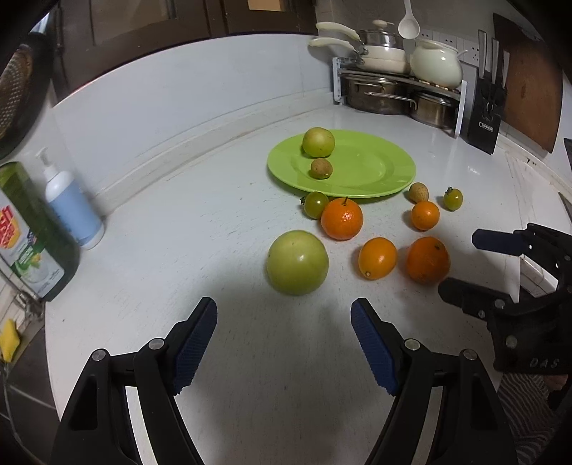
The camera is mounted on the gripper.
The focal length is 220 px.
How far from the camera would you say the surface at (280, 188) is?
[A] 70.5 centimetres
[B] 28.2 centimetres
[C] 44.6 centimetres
B

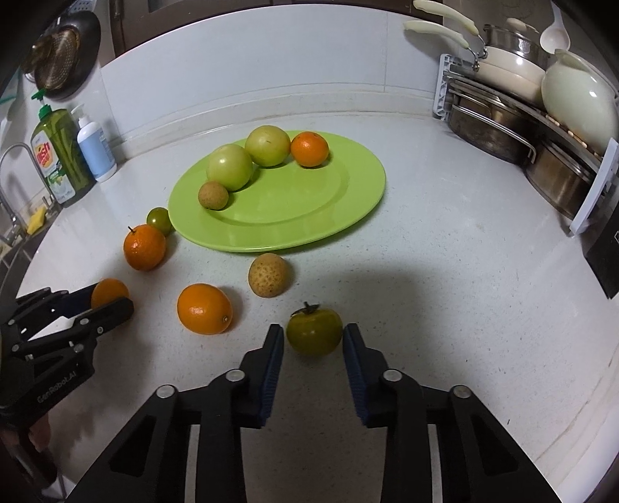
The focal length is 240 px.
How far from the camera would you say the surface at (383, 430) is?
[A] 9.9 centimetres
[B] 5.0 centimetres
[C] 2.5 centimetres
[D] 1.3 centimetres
A

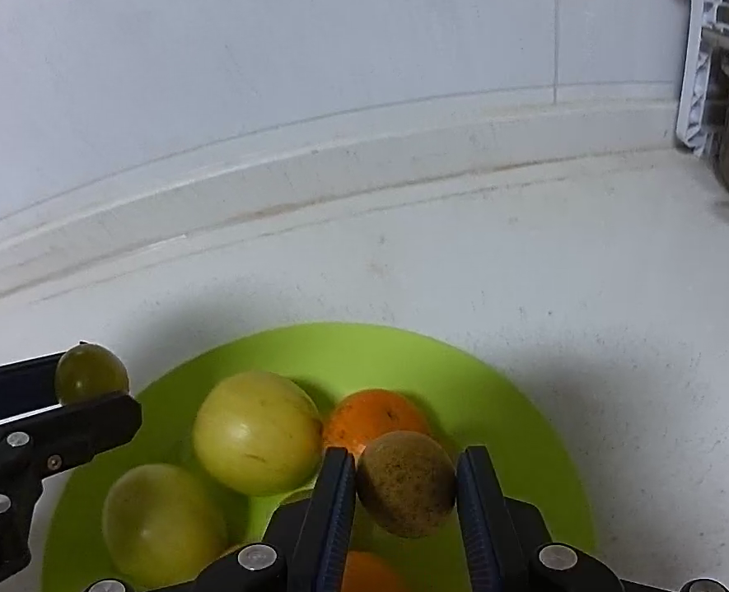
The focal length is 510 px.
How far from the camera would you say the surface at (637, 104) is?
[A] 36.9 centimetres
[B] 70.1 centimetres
A

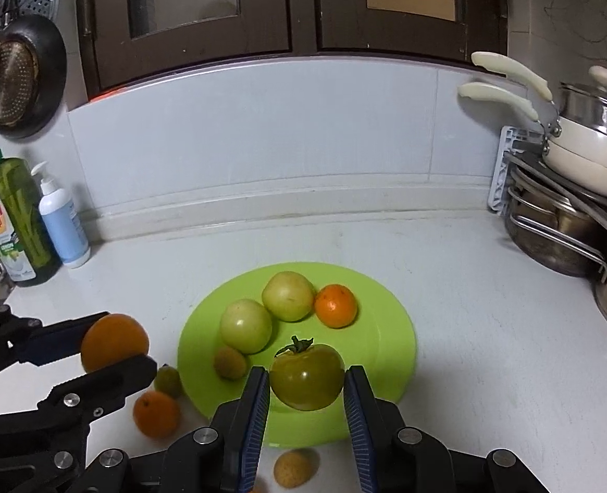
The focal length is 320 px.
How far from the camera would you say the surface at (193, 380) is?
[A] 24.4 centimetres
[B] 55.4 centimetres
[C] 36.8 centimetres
A

